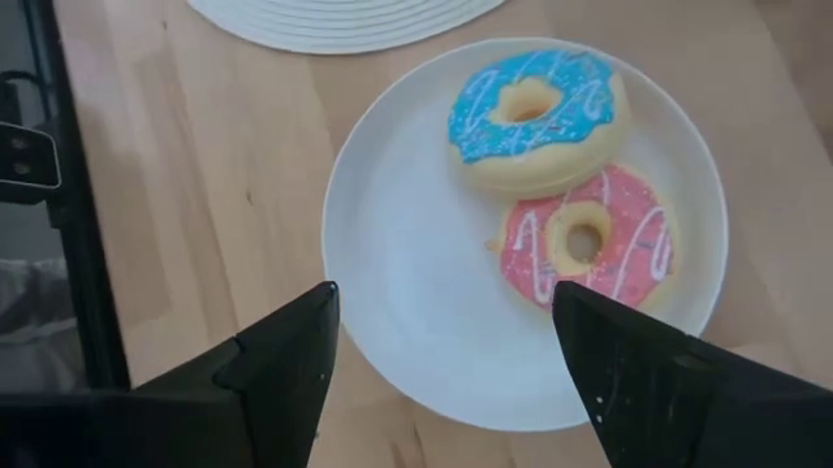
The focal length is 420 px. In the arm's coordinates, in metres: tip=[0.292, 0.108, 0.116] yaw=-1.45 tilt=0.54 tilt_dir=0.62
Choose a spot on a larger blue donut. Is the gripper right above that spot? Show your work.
Larger blue donut: pixel (577, 72)
Spot straight below the gripper: (500, 293)
Gap right in the picture ≈ 0.039 m
Gap up in the picture ≈ 0.098 m
Picture right, in the arm's axes = (cos(yaw), sin(yaw)) = (cos(-1.45), sin(-1.45)) = (0.121, -0.993)
Picture up, in the arm's axes = (-sin(yaw), cos(yaw)) = (0.993, 0.121)
Move = gap right × picture right + gap up × picture up = 0.039 × (0.121, -0.993) + 0.098 × (0.993, 0.121) = (0.102, -0.027) m
Goal = tip + move = (0.292, 0.108) + (0.102, -0.027) = (0.394, 0.081) m
Length of the move = √(0.102² + (-0.027)²) = 0.106 m
Lined up (within 0.02 m)? 0.106 ≥ 0.02, so no
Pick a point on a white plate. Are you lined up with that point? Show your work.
White plate: pixel (461, 345)
Spot straight below the gripper: (500, 293)
Gap right in the picture ≈ -0.022 m
Gap up in the picture ≈ -0.029 m
Picture right, in the arm's axes = (cos(yaw), sin(yaw)) = (cos(-1.45), sin(-1.45)) = (0.121, -0.993)
Picture up, in the arm's axes = (-sin(yaw), cos(yaw)) = (0.993, 0.121)
Move = gap right × picture right + gap up × picture up = -0.022 × (0.121, -0.993) + (-0.029) × (0.993, 0.121) = (-0.031, 0.018) m
Goal = tip + move = (0.292, 0.108) + (-0.031, 0.018) = (0.261, 0.126) m
Length of the move = √((-0.031)² + 0.018²) = 0.036 m
Lined up (within 0.02 m)? 0.036 ≥ 0.02, so no
